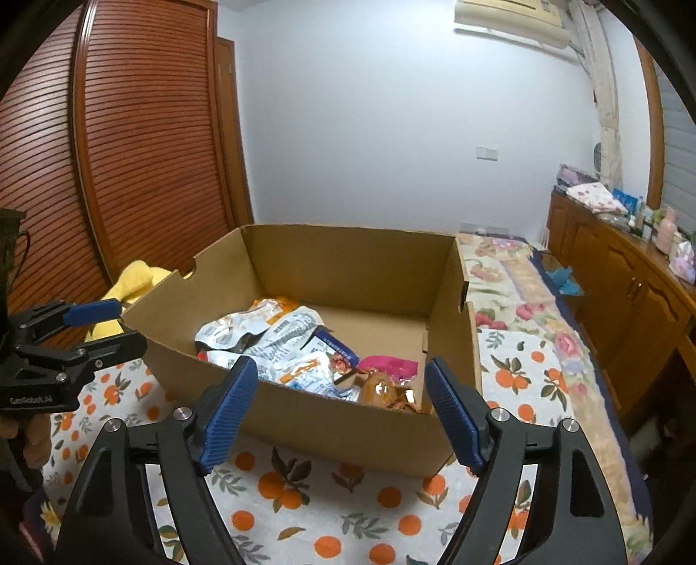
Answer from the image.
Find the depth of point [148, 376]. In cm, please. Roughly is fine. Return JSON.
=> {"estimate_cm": 29}
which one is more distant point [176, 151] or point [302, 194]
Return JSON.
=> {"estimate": "point [302, 194]"}
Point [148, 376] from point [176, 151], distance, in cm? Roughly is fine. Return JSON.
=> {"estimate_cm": 95}
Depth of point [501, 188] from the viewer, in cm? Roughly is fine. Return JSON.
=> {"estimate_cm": 166}
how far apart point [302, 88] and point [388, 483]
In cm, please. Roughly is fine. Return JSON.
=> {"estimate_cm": 225}
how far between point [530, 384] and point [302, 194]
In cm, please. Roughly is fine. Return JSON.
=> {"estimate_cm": 216}
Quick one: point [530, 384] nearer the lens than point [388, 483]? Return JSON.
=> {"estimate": false}
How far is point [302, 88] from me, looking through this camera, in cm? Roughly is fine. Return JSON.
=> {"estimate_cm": 162}
